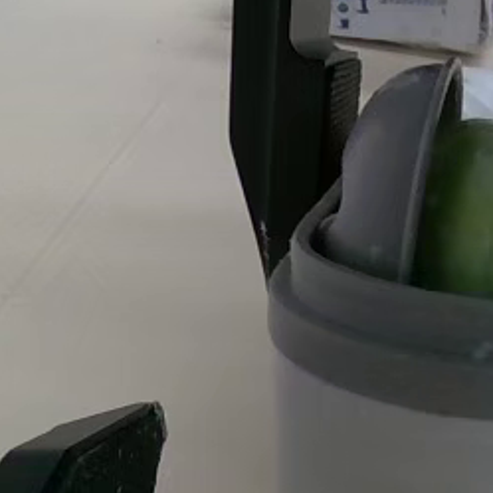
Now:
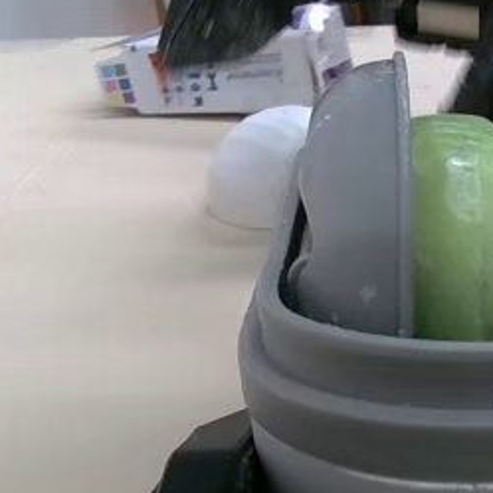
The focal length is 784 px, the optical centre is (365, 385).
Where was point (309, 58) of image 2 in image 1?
out of view
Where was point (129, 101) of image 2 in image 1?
hidden
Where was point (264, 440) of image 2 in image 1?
on the gripper
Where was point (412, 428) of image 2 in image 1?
moved
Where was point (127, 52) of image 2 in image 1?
out of view
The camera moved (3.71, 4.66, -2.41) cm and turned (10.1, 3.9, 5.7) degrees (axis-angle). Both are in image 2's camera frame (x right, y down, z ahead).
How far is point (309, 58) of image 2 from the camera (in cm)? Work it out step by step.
Same point in image 1: out of view, so can't triangulate
Estimated depth: about 35.9 cm
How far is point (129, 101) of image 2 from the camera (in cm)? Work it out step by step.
Same point in image 1: hidden, so can't triangulate
Estimated depth: about 39.2 cm
